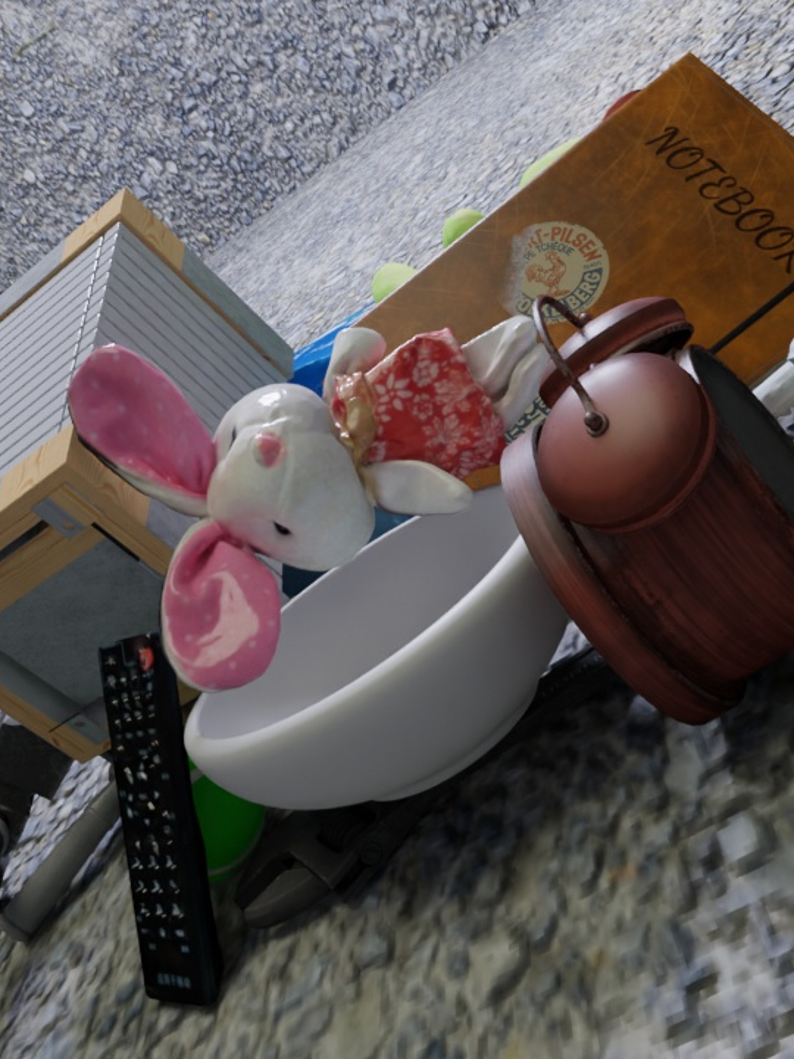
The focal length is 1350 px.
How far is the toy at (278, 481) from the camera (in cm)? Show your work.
Endpoints: (68, 394), (537, 394)
Actual size: about 19.4 cm
Apparent size = 537 - 68 = 469 px
Depth = focal length * actual size / apparent size = 1350 * 19.4 / 469 = 55.8 cm
